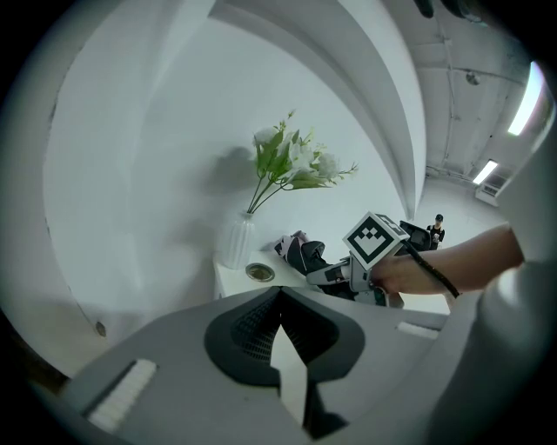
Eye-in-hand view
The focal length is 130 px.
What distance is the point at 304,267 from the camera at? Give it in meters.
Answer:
0.286
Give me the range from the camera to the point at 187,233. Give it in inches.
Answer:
10.0
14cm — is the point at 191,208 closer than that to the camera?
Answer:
No
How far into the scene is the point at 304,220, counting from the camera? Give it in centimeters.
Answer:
42.7
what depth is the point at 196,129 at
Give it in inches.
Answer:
7.7
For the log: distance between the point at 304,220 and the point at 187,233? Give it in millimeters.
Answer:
334
